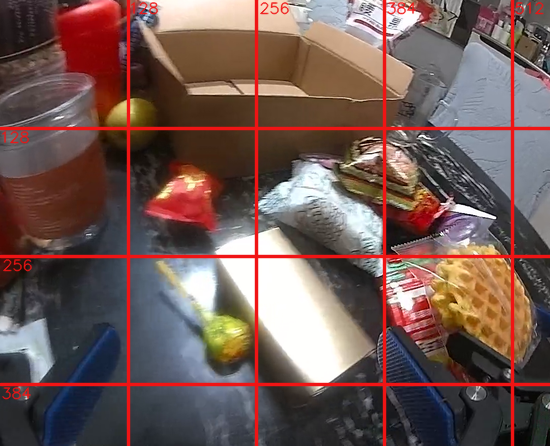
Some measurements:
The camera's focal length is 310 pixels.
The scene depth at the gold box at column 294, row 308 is 16.4 cm.
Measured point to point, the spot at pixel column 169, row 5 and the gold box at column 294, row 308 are 43.5 cm apart.
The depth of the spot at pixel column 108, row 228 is 22.0 cm.
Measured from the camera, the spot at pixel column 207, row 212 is 22.4 cm away.
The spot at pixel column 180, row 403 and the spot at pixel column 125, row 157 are 23.7 cm apart.
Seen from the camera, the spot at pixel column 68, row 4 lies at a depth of 17.6 cm.
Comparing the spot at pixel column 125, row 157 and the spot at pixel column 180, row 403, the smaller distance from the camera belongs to the spot at pixel column 180, row 403.
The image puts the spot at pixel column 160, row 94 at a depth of 26.7 cm.
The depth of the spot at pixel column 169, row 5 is 34.9 cm.
